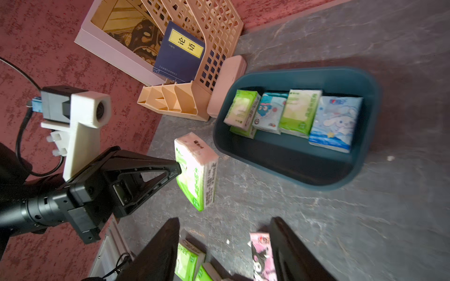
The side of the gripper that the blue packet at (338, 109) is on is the right.
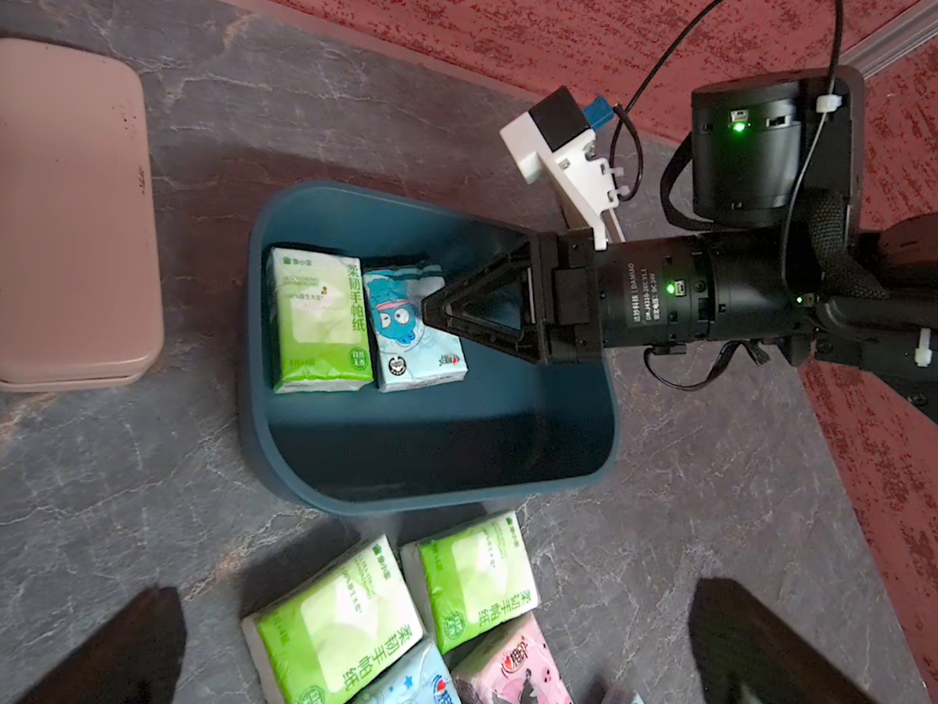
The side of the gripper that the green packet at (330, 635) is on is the left.
